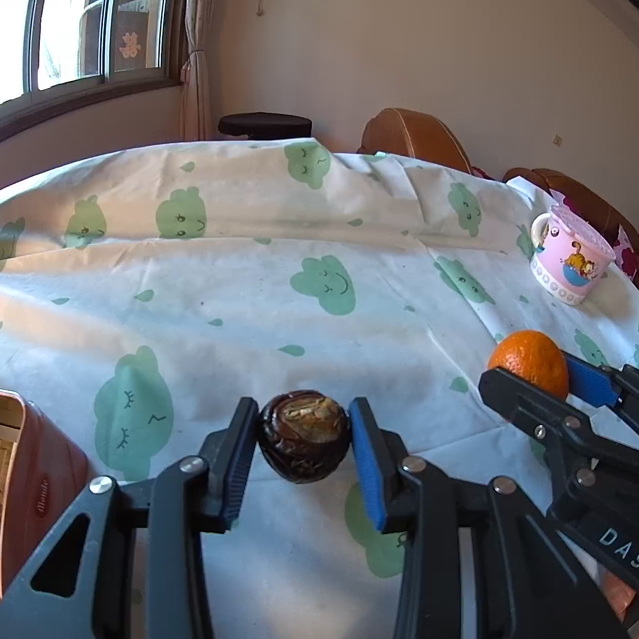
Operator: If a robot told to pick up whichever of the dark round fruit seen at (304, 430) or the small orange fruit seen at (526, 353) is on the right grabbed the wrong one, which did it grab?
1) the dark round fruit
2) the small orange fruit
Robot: 1)
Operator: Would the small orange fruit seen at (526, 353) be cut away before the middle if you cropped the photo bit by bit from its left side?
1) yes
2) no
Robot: 2)
